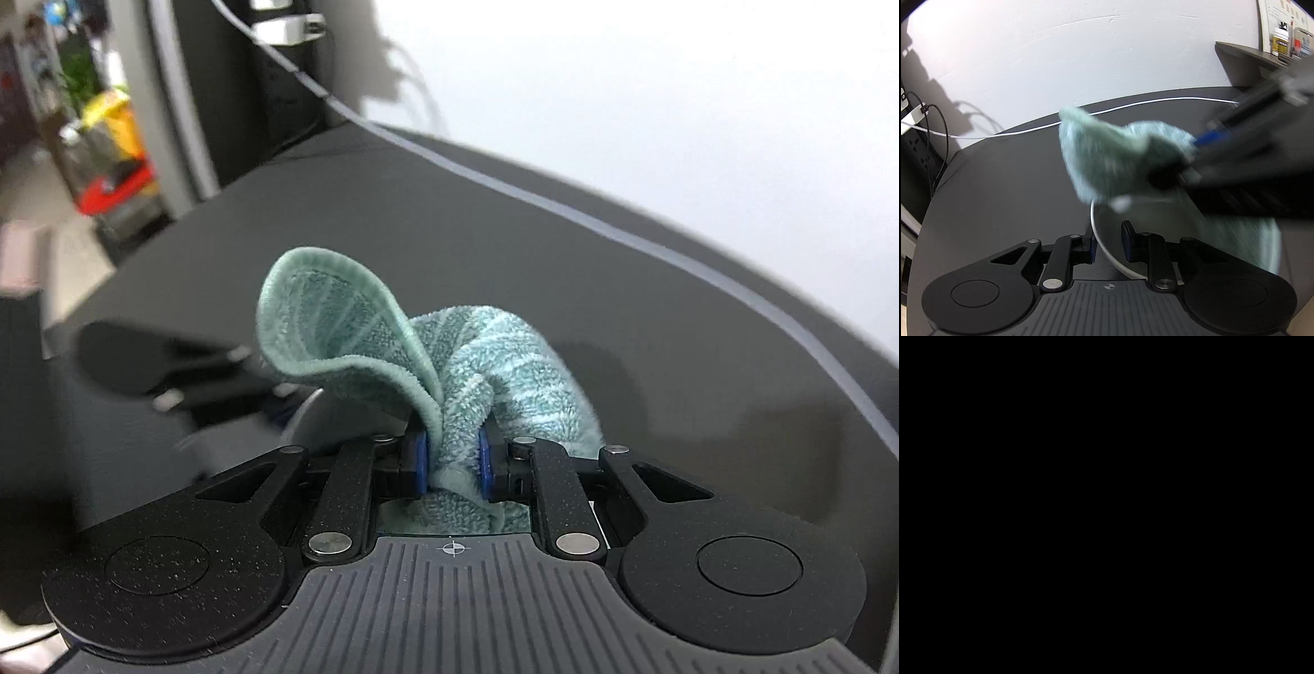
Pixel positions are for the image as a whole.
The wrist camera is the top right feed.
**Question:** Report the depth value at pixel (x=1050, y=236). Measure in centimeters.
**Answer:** roughly 20.2 cm

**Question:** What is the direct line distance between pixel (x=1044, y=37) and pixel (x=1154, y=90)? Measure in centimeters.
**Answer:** roughly 29.1 cm

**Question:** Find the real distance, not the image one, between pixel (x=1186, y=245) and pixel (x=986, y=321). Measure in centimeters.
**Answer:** roughly 9.0 cm

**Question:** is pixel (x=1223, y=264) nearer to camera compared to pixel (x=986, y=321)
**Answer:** no

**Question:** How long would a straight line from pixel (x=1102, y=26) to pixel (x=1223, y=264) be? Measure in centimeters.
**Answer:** roughly 44.3 cm

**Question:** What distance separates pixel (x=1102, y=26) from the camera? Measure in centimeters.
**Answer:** roughly 31.6 cm

